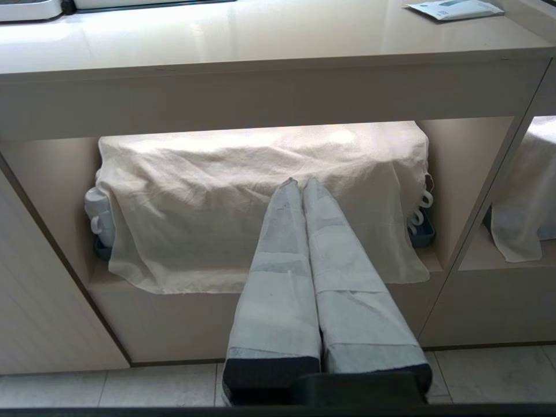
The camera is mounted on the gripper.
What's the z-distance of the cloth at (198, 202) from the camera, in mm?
820 mm, roughly.
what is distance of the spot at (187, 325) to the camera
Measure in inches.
That's 37.2 in.
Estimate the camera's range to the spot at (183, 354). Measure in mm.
1053 mm.
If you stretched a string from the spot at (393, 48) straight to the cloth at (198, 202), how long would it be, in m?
Approximately 0.498 m.
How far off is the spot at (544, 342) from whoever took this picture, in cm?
About 112.9 cm.
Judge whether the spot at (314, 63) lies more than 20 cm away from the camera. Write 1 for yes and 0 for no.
1
